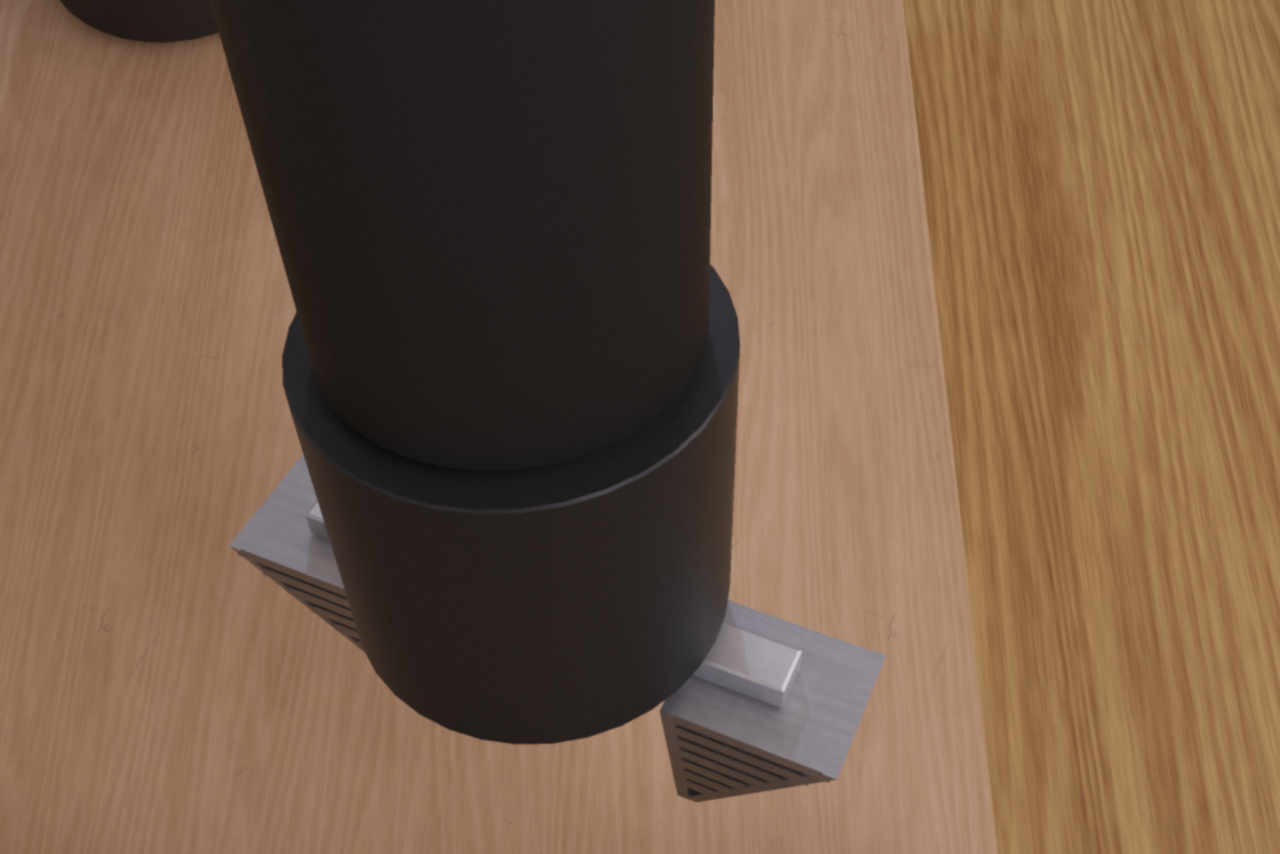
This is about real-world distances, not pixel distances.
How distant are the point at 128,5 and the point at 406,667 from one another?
421 mm

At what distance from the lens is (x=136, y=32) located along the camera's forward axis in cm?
56.6

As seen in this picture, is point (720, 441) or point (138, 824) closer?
point (720, 441)

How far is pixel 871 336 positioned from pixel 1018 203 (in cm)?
97.1

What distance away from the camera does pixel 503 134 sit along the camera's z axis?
146 mm

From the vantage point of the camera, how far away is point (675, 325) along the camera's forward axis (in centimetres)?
18.3

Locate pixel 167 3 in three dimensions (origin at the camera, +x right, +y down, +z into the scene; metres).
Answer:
(-0.187, -0.168, 0.552)

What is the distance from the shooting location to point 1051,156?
145.1 centimetres

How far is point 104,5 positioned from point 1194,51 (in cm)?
128.9

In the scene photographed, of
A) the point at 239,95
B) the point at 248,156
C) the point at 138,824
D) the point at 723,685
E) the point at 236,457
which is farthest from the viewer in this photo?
the point at 248,156

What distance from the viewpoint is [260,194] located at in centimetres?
54.2

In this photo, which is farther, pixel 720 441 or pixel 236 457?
pixel 236 457

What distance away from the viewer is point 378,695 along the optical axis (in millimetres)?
455

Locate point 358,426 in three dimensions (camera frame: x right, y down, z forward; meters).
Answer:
(-0.038, 0.000, 0.189)

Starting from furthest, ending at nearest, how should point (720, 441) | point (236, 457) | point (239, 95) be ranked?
point (236, 457)
point (720, 441)
point (239, 95)

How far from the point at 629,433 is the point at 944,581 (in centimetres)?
31.2

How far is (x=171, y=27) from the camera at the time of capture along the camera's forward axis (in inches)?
22.18

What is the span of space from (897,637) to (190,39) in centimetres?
37.0

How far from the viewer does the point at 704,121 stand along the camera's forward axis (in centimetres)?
16.9

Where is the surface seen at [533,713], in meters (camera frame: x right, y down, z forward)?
(-0.017, 0.046, 0.222)

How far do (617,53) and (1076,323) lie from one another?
1290mm

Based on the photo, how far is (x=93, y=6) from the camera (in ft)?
1.831
